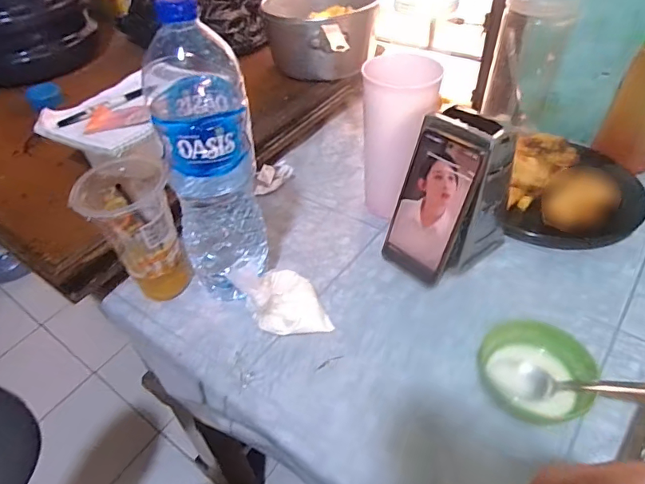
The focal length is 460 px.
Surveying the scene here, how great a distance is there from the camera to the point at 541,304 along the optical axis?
507 mm

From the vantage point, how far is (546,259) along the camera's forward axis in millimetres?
553

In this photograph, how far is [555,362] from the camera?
418 mm

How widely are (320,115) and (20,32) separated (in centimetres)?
55.5

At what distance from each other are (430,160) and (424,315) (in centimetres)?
16.7

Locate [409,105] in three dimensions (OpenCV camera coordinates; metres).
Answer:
(0.097, -0.152, 0.514)

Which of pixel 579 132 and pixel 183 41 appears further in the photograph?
pixel 579 132

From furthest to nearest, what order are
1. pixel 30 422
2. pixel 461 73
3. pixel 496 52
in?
1. pixel 461 73
2. pixel 496 52
3. pixel 30 422

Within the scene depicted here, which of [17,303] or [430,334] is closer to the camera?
[430,334]

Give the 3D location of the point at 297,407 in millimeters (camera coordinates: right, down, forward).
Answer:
(-24, 155, 432)

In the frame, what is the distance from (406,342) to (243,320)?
17.7 cm

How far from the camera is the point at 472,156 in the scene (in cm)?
45.6

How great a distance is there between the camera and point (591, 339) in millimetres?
473

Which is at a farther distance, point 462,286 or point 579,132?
point 579,132

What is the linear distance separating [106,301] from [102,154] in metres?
0.175

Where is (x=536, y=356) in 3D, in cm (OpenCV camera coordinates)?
(19.1, 10.2, 42.3)

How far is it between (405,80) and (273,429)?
385mm

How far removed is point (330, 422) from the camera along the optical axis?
0.421 meters

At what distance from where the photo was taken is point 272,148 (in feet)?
2.272

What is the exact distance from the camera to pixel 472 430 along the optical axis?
0.411m

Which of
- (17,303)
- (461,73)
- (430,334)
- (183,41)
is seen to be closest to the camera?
(183,41)

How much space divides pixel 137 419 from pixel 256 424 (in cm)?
94.0

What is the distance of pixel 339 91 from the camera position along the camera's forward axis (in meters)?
0.774
